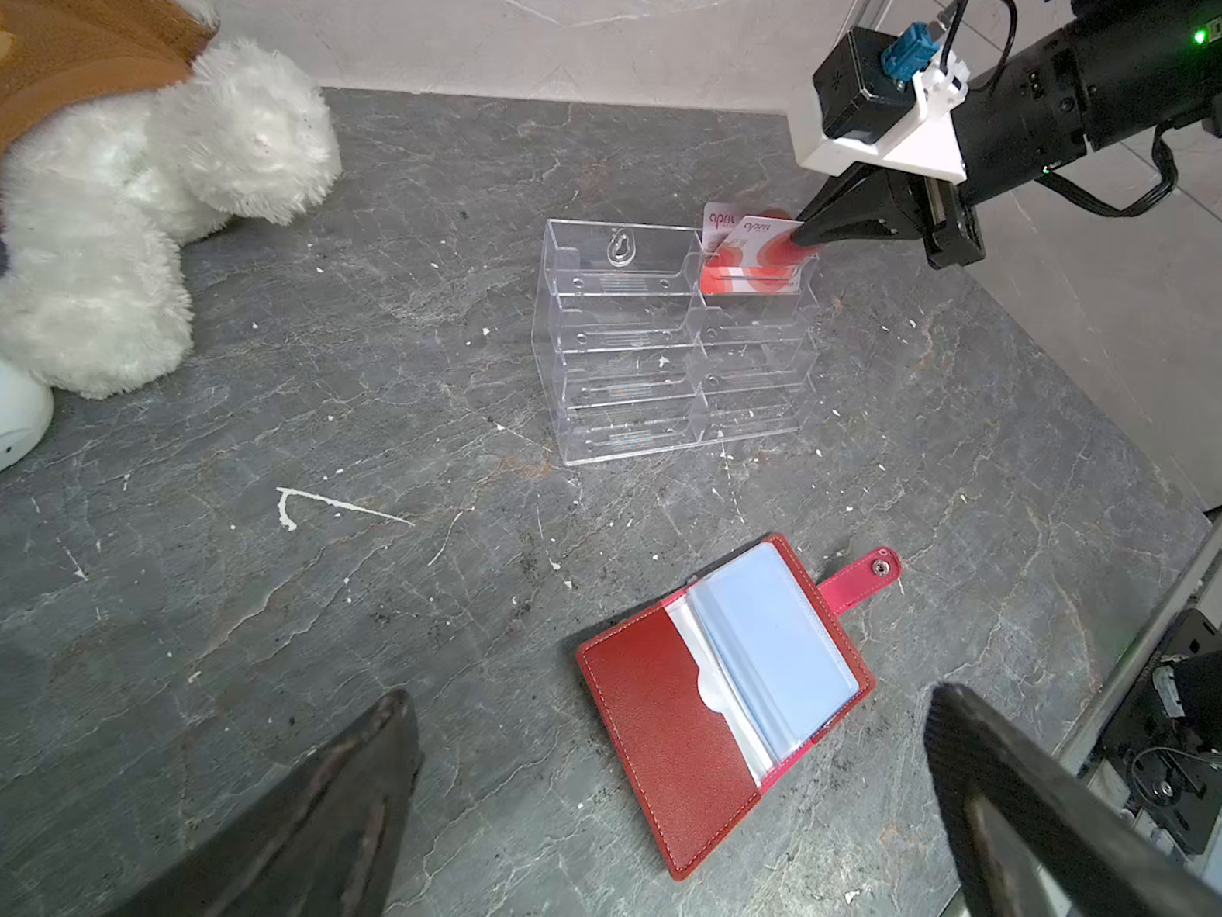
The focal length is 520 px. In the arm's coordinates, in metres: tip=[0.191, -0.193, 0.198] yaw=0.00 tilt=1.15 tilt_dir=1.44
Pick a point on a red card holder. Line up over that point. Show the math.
Red card holder: at (661, 711)
Going straight down, the gripper lands at: (551, 813)
Gap right in the image ≈ 0.048 m
Gap up in the image ≈ 0.040 m
Image right, in the arm's axes = (cos(yaw), sin(yaw)) = (cos(0.00), sin(0.00)) = (1.000, 0.000)
Image up, in the arm's axes = (-sin(yaw), cos(yaw)) = (0.000, 1.000)
Move = gap right × image right + gap up × image up = 0.048 × (1.000, 0.000) + 0.040 × (0.000, 1.000) = (0.048, 0.040) m
New position = tip + move = (0.191, -0.193) + (0.048, 0.040) = (0.239, -0.153) m
Distance to move = √(0.048² + 0.040²) = 0.062 m
Lined up to begin with (within 0.02 m)? 0.062 ≥ 0.02, so no
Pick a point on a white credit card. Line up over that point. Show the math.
White credit card: at (766, 236)
Going straight down, the gripper lands at: (551, 813)
Gap right in the image ≈ 0.094 m
Gap up in the image ≈ 0.311 m
Image right, in the arm's axes = (cos(yaw), sin(yaw)) = (cos(0.00), sin(0.00)) = (1.000, 0.000)
Image up, in the arm's axes = (-sin(yaw), cos(yaw)) = (0.000, 1.000)
Move = gap right × image right + gap up × image up = 0.094 × (1.000, 0.000) + 0.311 × (0.000, 1.000) = (0.094, 0.311) m
New position = tip + move = (0.191, -0.193) + (0.094, 0.311) = (0.285, 0.118) m
Distance to move = √(0.094² + 0.311²) = 0.325 m
Lined up to begin with (within 0.02 m)? 0.325 ≥ 0.02, so no
